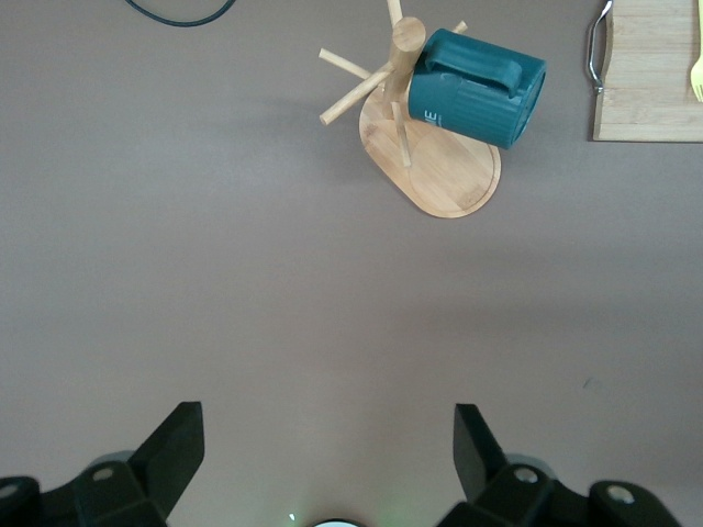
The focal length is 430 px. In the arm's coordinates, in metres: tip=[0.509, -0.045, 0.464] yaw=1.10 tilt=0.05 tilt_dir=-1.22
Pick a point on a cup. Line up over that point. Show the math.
Cup: at (478, 74)
Spot straight below the gripper: (359, 270)
Error right in the image ≈ 0.103 m
Error up in the image ≈ 0.186 m
Image right, in the arm's axes = (cos(yaw), sin(yaw)) = (cos(1.10), sin(1.10)) = (0.454, 0.891)
Image up, in the arm's axes = (-sin(yaw), cos(yaw)) = (-0.891, 0.454)
Move = error right × image right + error up × image up = 0.103 × (0.454, 0.891) + 0.186 × (-0.891, 0.454) = (-0.119, 0.176) m
Target = tip + move = (0.509, -0.045) + (-0.119, 0.176) = (0.390, 0.131) m
Distance to move = √((-0.119)² + 0.176²) = 0.212 m
Lined up already (within 0.02 m)? 0.212 ≥ 0.02, so no
